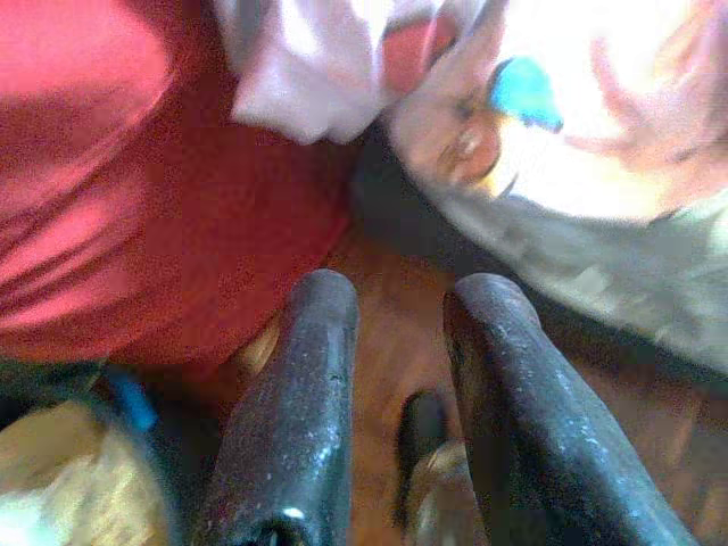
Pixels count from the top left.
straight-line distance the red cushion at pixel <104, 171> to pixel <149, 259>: 10.3 cm
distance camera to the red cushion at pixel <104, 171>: 24.3 cm
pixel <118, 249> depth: 29.9 cm
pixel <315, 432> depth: 5.8 cm
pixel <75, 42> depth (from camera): 18.0 cm
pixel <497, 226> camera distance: 43.7 cm
